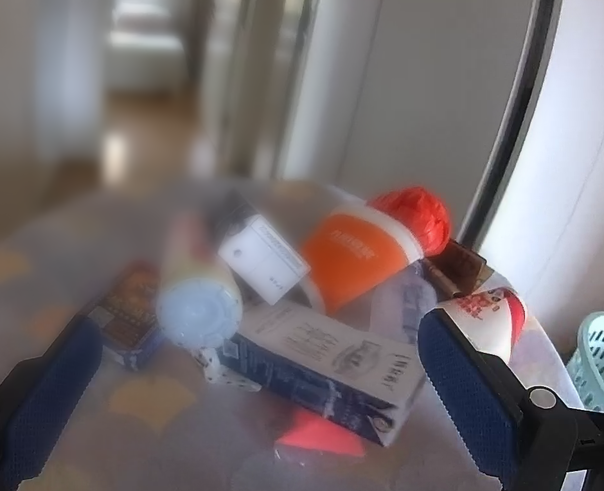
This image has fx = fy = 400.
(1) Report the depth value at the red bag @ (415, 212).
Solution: 36 centimeters
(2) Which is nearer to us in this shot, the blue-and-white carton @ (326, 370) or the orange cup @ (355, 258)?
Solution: The blue-and-white carton
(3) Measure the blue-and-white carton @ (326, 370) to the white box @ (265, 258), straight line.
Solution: 9 centimeters
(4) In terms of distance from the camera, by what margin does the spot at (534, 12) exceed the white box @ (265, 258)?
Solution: 24 centimeters
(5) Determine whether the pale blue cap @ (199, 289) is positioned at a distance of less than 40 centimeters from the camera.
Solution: Yes
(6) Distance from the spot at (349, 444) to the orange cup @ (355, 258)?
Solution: 15 centimeters
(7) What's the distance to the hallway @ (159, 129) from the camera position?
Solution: 278 centimeters
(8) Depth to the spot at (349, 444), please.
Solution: 22 centimeters
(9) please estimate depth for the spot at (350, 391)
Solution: 21 centimeters
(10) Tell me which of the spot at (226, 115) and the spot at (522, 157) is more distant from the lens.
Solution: The spot at (226, 115)
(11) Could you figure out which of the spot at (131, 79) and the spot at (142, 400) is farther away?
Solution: The spot at (131, 79)
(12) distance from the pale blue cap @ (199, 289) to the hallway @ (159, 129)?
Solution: 291 centimeters
